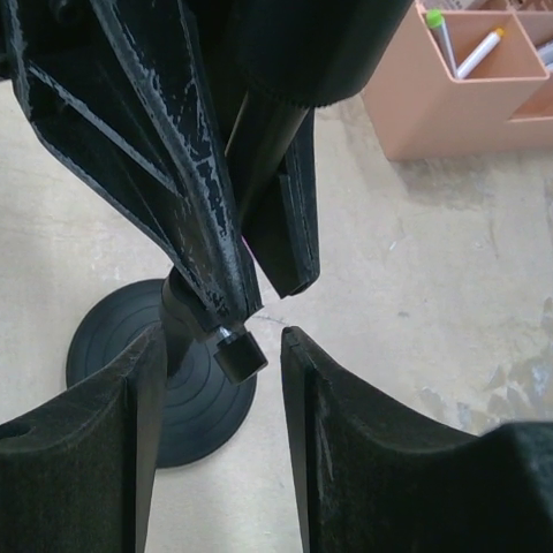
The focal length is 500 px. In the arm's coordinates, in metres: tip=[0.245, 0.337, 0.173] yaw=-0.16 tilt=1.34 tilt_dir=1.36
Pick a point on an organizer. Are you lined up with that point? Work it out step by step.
Organizer: at (502, 110)
Spot straight below the gripper: (224, 335)
Gap right in the picture ≈ 0.225 m
Gap up in the picture ≈ 0.221 m
Picture right, in the arm's axes = (cos(yaw), sin(yaw)) = (cos(-0.16), sin(-0.16)) = (0.987, -0.159)
Picture up, in the arm's axes = (-sin(yaw), cos(yaw)) = (0.159, 0.987)
Move = gap right · picture right + gap up · picture up = 0.225 · (0.987, -0.159) + 0.221 · (0.159, 0.987) = (0.257, 0.182) m
Goal = tip + move = (0.245, 0.337) + (0.257, 0.182) = (0.502, 0.519) m
Length of the move = √(0.257² + 0.182²) = 0.315 m
Lined up (within 0.02 m)? 0.315 ≥ 0.02, so no
